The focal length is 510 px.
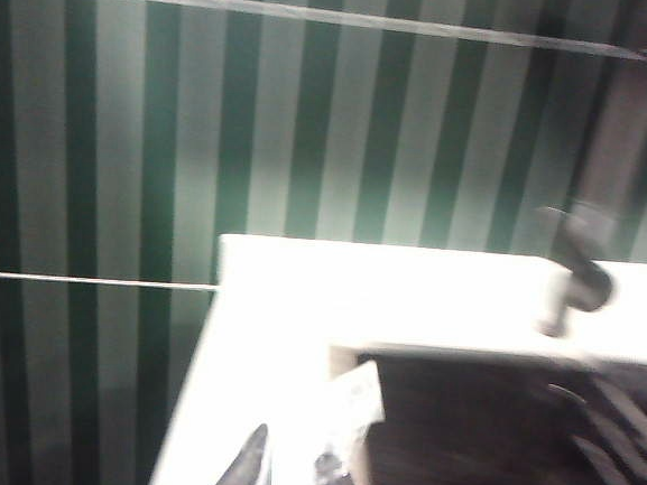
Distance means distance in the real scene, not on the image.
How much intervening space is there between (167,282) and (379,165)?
269 millimetres

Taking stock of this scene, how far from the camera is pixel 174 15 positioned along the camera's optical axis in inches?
19.53

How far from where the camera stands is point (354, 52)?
1.686 feet

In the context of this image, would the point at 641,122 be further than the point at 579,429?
Yes

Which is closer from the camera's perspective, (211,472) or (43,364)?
(211,472)

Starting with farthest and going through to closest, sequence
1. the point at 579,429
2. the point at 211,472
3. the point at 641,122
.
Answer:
the point at 641,122 → the point at 579,429 → the point at 211,472

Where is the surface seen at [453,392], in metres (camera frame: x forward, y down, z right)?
(0.476, 0.141, 0.122)

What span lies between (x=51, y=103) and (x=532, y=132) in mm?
497

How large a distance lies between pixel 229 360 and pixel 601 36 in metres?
0.49

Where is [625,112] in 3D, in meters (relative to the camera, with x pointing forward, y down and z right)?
(0.549, -0.143, 0.331)

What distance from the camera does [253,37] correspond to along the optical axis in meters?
0.51

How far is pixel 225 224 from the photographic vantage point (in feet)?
1.84

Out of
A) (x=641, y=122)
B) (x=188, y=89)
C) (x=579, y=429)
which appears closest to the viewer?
(x=579, y=429)

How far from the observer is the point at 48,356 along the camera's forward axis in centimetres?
58.9

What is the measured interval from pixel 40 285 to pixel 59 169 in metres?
0.13

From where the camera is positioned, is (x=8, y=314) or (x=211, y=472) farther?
(x=8, y=314)

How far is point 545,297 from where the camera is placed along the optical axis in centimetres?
51.7

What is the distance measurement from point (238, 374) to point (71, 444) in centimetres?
35.1

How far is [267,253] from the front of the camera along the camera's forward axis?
565mm

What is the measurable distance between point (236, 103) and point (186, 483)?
36.1 centimetres

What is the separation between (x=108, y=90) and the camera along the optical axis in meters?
0.51

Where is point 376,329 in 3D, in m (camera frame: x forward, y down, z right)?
(0.503, 0.087, 0.052)

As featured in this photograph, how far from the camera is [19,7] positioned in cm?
48.7
